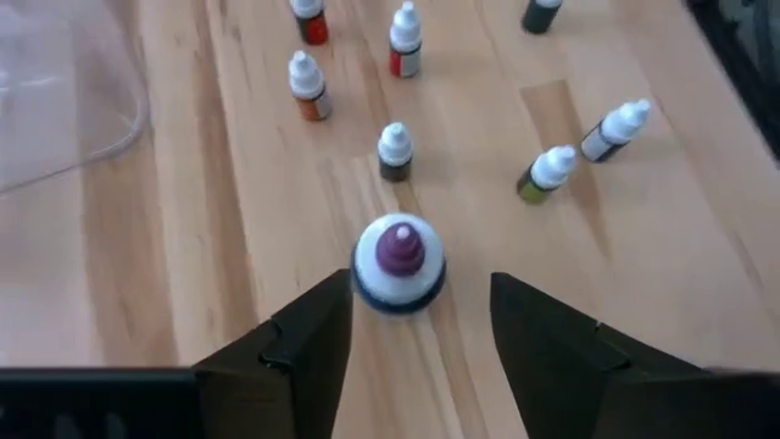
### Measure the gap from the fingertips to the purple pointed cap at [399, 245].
Around 0.6 inches

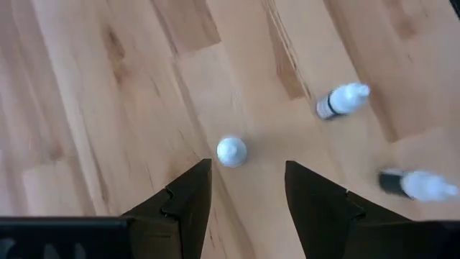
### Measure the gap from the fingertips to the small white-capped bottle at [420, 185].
Around 4.1 inches

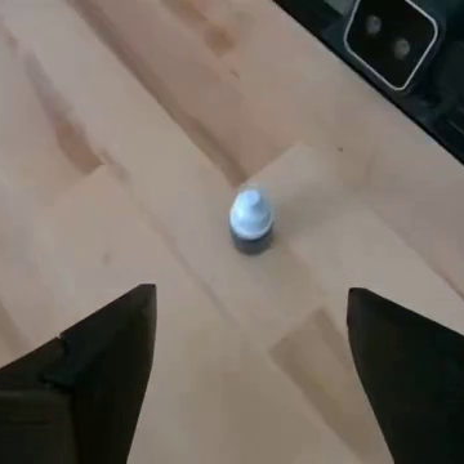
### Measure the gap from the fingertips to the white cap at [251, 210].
Around 2.3 inches

